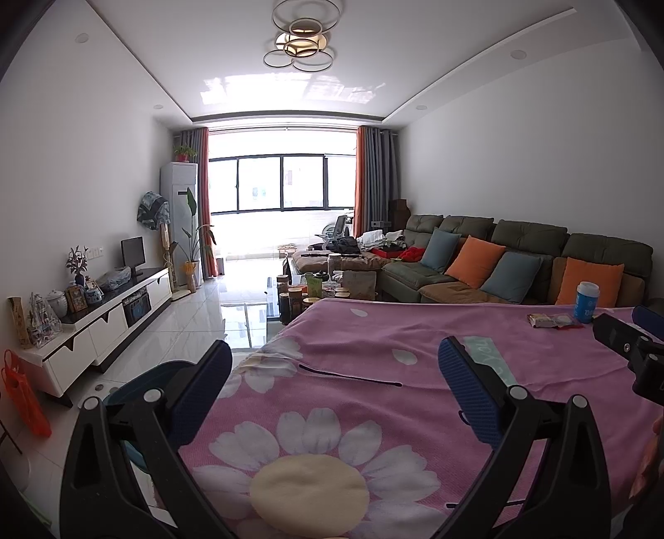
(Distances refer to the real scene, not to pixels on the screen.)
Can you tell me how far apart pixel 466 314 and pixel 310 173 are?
4.954 meters

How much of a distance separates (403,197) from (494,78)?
93.55 inches

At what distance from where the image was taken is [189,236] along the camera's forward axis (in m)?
2.920

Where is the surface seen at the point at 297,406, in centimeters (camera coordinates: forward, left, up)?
(22.5, 3.8, -13.8)

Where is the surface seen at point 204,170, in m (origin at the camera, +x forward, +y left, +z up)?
(3.162, 1.893, 1.418)

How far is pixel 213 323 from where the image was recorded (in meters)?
2.044

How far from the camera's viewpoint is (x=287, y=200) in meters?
4.927

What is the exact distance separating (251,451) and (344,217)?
368.0cm

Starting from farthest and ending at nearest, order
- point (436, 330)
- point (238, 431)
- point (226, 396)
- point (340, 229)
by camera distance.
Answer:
point (340, 229) → point (436, 330) → point (226, 396) → point (238, 431)

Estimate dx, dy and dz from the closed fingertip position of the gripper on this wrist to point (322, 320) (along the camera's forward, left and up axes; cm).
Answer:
(30.2, 2.2, -5.6)

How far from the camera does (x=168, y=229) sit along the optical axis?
2661 millimetres

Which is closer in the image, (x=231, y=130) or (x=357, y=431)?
(x=357, y=431)

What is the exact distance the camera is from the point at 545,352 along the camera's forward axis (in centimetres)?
26.6

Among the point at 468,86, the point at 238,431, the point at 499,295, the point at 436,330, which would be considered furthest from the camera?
the point at 468,86

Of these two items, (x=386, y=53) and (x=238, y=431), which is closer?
(x=238, y=431)

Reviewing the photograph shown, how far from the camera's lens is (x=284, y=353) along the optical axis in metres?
0.310

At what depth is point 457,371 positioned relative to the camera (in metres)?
0.086

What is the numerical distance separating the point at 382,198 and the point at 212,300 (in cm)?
281.6

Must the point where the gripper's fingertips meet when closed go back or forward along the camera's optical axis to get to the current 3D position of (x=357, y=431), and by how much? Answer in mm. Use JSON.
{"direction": "forward", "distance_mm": 60}

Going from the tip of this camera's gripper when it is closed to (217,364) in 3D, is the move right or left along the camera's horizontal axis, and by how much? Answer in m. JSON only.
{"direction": "left", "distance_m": 0.046}

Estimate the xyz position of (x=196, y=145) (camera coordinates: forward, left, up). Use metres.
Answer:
(3.049, 2.043, 1.811)

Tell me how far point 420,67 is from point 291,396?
8.976 feet

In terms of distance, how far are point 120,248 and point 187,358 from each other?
1.458 meters

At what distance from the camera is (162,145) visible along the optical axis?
2.657 m

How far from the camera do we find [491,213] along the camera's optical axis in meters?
2.009

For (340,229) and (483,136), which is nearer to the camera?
(483,136)

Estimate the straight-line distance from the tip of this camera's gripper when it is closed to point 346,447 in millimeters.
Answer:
123
